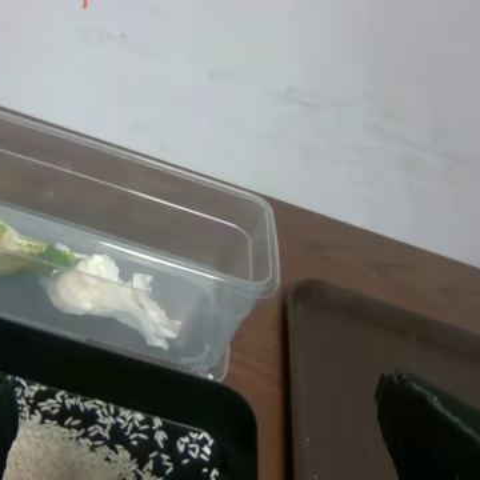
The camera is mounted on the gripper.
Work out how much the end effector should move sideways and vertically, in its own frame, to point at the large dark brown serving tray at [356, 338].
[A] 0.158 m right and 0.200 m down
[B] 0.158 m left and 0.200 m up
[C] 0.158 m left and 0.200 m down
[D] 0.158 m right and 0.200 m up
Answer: [A] 0.158 m right and 0.200 m down
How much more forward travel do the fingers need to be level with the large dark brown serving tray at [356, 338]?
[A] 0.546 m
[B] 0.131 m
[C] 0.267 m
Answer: [C] 0.267 m
